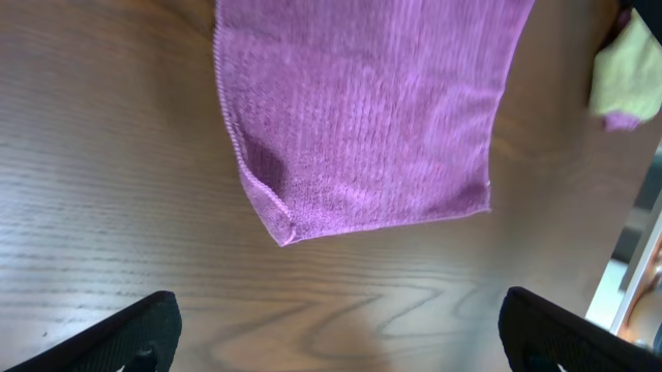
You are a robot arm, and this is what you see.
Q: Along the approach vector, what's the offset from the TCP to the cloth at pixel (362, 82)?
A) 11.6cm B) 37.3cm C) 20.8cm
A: C)
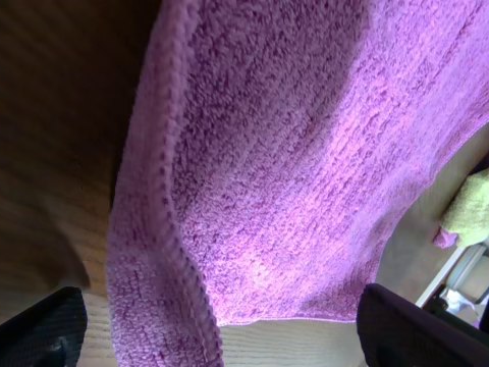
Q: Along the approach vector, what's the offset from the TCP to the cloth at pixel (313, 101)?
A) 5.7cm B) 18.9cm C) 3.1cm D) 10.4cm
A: A)
